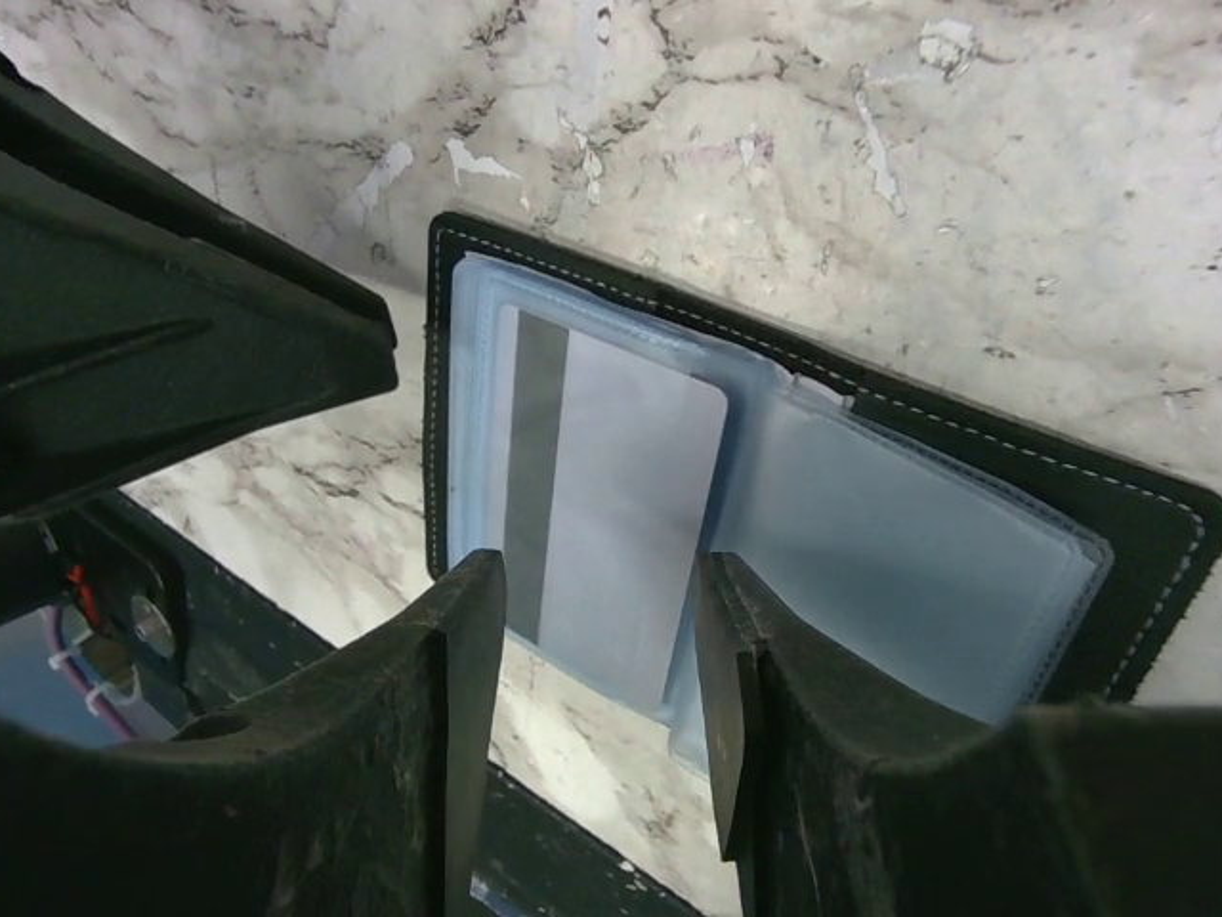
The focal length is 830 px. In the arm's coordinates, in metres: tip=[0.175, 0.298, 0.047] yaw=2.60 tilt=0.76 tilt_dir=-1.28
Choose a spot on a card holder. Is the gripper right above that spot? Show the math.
Card holder: pixel (653, 430)
Spot straight below the gripper: (676, 515)
Gap right in the image ≈ -0.005 m
Gap up in the image ≈ 0.018 m
Image right, in the arm's axes = (cos(yaw), sin(yaw)) = (cos(2.60), sin(2.60)) = (-0.857, 0.516)
Image up, in the arm's axes = (-sin(yaw), cos(yaw)) = (-0.516, -0.857)
Move = gap right * image right + gap up * image up = -0.005 * (-0.857, 0.516) + 0.018 * (-0.516, -0.857) = (-0.005, -0.018) m
New position = tip + move = (0.175, 0.298) + (-0.005, -0.018) = (0.170, 0.280) m
Length of the move = sqrt((-0.005)^2 + (-0.018)^2) = 0.019 m
Lined up (within 0.02 m)? 0.019 < 0.02, so yes
